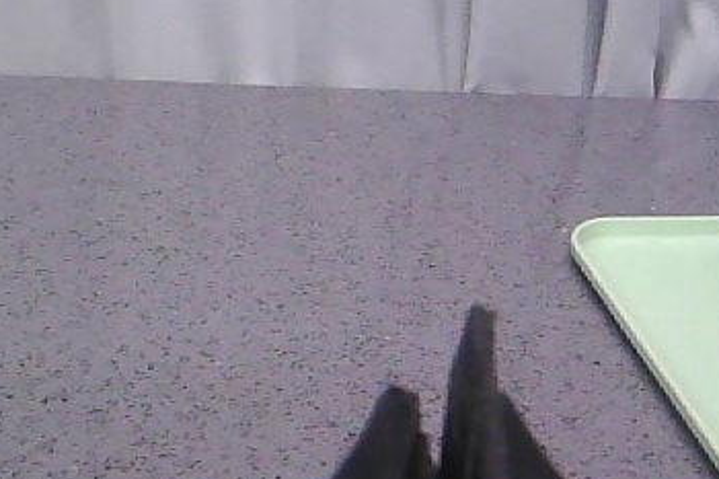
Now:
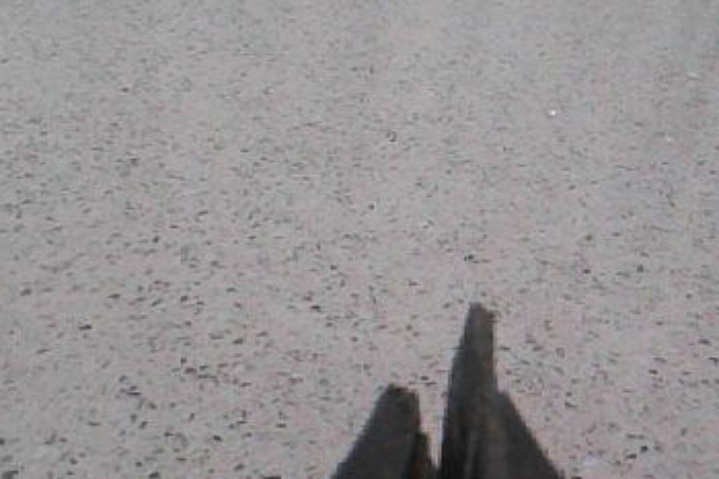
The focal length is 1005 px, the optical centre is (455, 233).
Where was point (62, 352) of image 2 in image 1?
out of view
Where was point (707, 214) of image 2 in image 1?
out of view
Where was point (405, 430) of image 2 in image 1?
on the gripper
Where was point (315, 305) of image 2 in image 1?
out of view
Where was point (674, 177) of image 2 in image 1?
out of view
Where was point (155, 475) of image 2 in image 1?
out of view
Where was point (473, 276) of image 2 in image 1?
out of view
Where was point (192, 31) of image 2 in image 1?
out of view
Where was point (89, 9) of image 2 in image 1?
out of view
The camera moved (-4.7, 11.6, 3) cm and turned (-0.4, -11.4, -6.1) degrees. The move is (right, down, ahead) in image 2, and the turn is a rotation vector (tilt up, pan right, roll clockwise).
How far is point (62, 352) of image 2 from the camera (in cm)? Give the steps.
Match in image 1: out of view, so can't triangulate
Estimated depth ≈ 22.9 cm
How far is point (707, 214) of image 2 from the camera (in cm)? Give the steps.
Match in image 1: out of view, so can't triangulate
Estimated depth ≈ 32.7 cm
